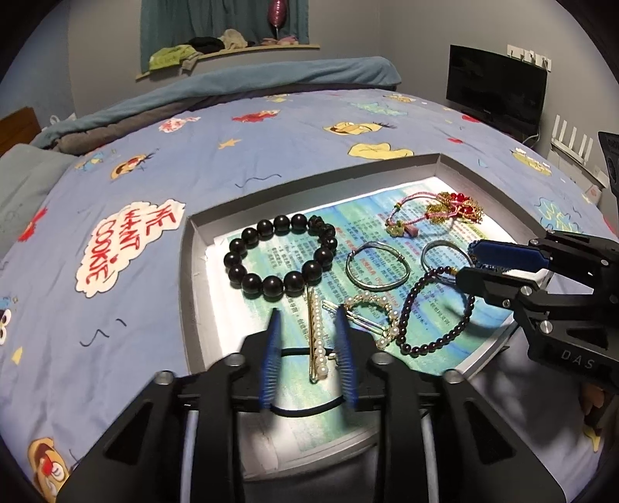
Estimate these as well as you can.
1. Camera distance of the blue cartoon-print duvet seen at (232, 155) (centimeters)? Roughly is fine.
35 cm
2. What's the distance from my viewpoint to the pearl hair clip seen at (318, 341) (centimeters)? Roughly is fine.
13 cm
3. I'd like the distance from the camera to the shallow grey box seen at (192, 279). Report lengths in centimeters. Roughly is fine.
15 cm
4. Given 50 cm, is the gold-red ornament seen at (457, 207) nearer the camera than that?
yes
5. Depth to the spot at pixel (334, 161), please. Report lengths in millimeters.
305 mm
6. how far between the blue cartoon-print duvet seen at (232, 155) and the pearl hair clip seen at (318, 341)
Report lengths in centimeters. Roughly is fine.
33 cm
